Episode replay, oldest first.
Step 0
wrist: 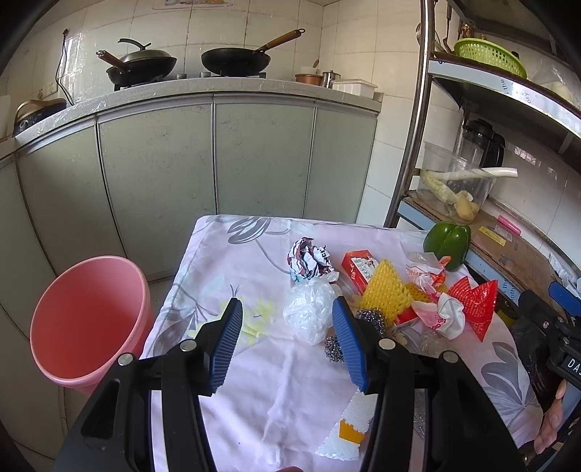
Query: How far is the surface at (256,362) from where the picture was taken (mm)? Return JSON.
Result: {"value_mm": 200}
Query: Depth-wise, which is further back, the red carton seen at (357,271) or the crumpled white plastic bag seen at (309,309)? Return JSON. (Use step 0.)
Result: {"value": "red carton"}
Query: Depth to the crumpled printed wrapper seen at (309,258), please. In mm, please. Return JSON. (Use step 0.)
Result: {"value_mm": 269}
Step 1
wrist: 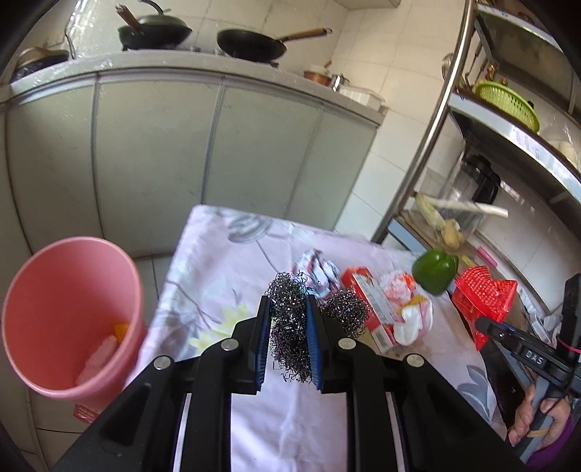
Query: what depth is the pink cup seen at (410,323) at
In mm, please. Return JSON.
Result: {"value_mm": 234}
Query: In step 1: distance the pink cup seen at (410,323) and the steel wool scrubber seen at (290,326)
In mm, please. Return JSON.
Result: {"value_mm": 189}
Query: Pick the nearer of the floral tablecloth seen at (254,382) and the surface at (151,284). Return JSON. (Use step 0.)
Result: {"value": "floral tablecloth seen at (254,382)"}
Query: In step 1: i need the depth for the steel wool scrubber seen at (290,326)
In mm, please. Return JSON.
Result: {"value_mm": 124}
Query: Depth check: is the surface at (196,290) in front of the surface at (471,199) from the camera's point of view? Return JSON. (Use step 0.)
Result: {"value": true}
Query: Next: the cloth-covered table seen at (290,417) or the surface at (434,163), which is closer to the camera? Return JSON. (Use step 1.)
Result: {"value": "cloth-covered table seen at (290,417)"}
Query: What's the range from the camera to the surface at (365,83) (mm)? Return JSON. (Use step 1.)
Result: {"value_mm": 922}
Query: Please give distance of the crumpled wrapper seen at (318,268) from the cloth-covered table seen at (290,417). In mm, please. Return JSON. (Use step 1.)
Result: {"value_mm": 172}
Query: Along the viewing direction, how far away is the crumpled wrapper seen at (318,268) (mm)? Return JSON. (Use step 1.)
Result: {"value_mm": 269}
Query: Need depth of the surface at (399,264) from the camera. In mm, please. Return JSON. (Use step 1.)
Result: {"value_mm": 414}
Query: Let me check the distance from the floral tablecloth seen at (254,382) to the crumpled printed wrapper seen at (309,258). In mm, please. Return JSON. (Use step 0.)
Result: {"value_mm": 153}
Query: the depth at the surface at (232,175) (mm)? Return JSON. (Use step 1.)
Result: {"value_mm": 766}
